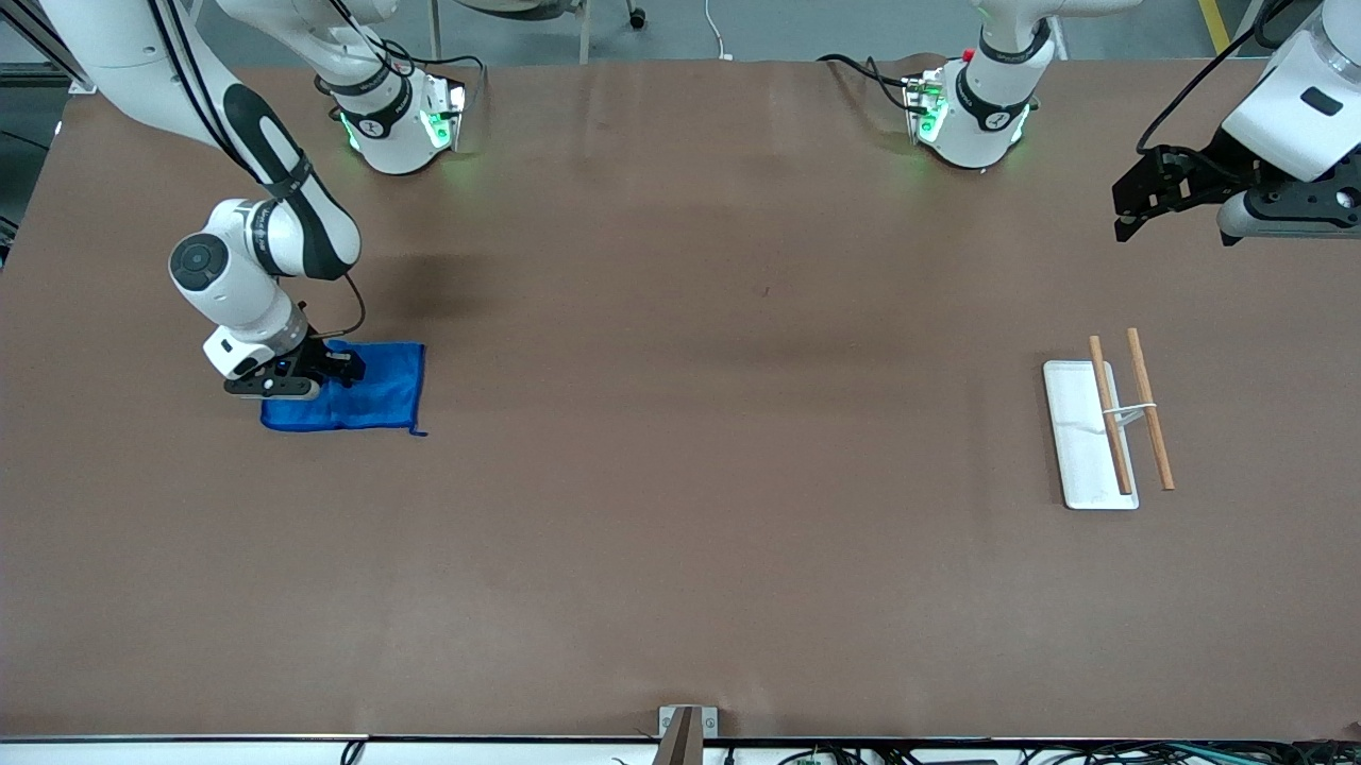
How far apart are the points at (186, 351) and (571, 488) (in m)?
0.715
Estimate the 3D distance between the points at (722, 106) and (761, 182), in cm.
18.2
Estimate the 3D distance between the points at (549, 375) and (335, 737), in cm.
60.4
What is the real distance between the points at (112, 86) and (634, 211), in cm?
74.3
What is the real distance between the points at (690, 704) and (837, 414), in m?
0.489
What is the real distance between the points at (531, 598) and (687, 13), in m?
2.266
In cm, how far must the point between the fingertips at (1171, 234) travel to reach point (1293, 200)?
8.5
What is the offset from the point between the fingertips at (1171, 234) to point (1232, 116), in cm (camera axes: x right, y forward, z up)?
-9.2, -18.6, 3.6
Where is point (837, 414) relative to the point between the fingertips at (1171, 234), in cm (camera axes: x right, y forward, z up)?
-19.3, 48.8, -18.7
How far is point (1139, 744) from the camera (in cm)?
95.5
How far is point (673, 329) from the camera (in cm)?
118.2
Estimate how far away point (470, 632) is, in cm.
101.9
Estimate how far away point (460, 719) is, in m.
0.977
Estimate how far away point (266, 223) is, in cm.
87.3
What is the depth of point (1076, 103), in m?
1.338
